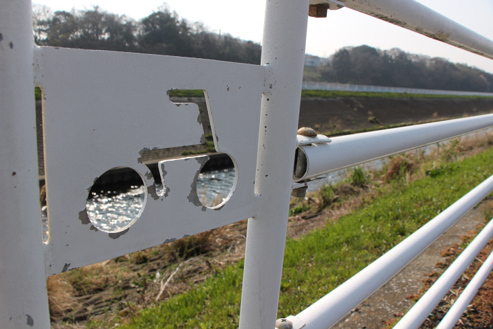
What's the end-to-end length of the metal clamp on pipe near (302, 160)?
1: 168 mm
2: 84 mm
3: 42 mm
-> 2
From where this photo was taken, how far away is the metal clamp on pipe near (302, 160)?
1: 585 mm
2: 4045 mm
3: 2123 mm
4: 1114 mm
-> 1
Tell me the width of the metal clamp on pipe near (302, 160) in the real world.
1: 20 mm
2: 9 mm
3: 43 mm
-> 3
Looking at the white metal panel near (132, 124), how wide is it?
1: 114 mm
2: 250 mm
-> 2
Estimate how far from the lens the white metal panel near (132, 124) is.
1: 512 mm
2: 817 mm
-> 1
